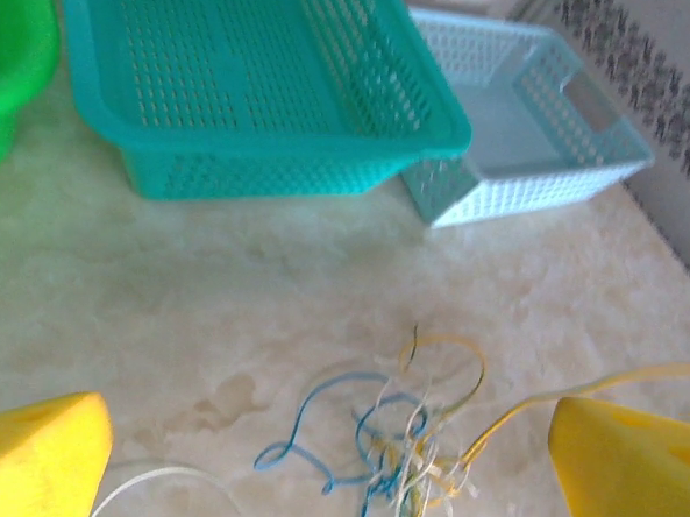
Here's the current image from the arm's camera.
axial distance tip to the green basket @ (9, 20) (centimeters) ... 23.7
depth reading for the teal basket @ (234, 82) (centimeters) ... 41.4
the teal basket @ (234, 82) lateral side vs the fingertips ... left
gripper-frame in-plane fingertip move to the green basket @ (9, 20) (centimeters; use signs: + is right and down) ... (-19.4, -7.8)
